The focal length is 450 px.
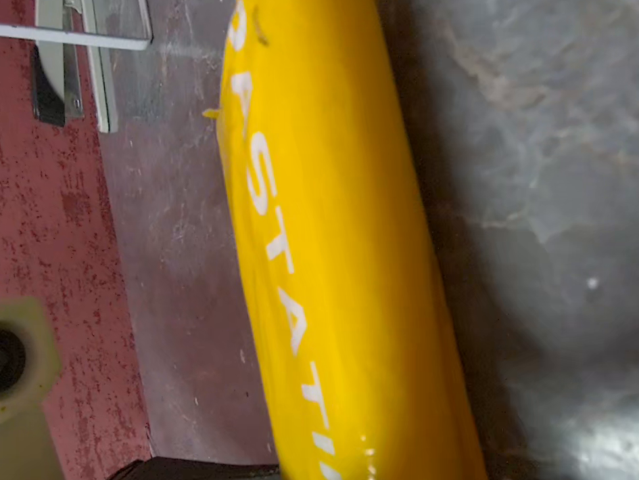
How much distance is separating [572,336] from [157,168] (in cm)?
32.3

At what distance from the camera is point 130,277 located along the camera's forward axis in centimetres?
58.1

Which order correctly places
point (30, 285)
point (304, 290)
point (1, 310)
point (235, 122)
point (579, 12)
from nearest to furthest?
1. point (579, 12)
2. point (304, 290)
3. point (235, 122)
4. point (1, 310)
5. point (30, 285)

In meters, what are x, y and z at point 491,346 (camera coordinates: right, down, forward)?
(0.034, 0.020, 0.085)

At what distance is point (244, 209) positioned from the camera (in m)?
0.111

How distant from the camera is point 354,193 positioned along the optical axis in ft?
0.269

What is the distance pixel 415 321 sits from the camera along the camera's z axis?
0.079 meters

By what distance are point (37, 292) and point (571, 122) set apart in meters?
0.724

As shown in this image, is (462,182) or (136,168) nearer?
(462,182)

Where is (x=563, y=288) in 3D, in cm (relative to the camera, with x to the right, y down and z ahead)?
(4.1, 0.7, 6.9)

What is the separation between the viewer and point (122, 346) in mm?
707

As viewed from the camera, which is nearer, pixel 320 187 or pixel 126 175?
pixel 320 187

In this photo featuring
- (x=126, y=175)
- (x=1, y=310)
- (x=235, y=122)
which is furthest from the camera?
(x=126, y=175)

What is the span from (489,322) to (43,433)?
6.21 inches

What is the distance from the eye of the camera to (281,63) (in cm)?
9.0

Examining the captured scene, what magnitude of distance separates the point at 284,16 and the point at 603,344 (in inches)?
3.01

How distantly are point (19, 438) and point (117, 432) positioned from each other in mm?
611

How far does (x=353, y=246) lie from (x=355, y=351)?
0.057 feet

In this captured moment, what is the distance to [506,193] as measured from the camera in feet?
0.259

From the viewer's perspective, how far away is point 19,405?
0.507 feet

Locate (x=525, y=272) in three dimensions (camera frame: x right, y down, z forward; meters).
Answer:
(0.037, 0.005, 0.076)

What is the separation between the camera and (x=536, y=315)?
0.075m
